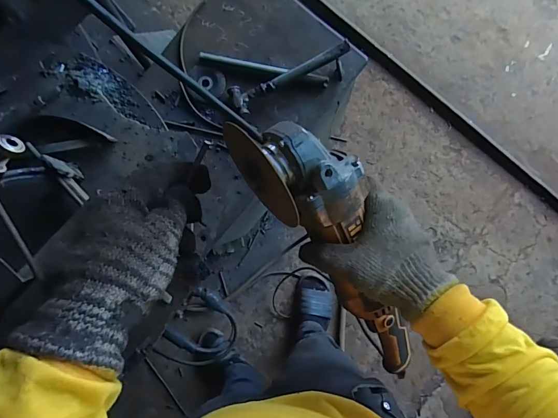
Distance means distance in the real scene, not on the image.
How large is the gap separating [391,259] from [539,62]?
1.26 metres

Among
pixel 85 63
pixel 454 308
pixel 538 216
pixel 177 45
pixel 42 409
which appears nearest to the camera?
pixel 42 409

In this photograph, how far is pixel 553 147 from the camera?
1.16 meters

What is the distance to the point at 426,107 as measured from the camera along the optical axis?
1186mm

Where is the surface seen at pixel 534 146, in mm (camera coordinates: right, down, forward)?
(819, -199, 1162)

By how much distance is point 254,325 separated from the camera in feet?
3.97

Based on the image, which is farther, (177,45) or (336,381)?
(177,45)

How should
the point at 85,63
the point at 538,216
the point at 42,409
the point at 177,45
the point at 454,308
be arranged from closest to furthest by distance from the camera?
1. the point at 42,409
2. the point at 454,308
3. the point at 85,63
4. the point at 177,45
5. the point at 538,216

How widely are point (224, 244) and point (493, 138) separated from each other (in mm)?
918

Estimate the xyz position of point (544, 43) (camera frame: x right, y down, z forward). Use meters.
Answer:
(0.886, -0.554, 1.212)

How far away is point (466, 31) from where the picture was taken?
1.20 metres

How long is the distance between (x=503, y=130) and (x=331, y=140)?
549 mm

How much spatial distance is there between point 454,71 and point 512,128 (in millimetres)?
262

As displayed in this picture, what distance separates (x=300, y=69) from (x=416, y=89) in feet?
2.23

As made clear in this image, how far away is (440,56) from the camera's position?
1.21 metres

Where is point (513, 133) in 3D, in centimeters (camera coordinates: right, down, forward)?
(75.1, -24.1, 116.5)

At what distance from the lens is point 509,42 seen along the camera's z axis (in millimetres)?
1210

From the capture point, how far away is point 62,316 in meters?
0.23

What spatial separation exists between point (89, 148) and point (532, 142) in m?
1.27

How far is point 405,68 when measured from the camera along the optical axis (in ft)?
3.92

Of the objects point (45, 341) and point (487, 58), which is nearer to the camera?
point (45, 341)

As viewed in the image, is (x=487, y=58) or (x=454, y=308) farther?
(x=487, y=58)

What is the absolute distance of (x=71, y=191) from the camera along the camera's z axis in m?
0.38
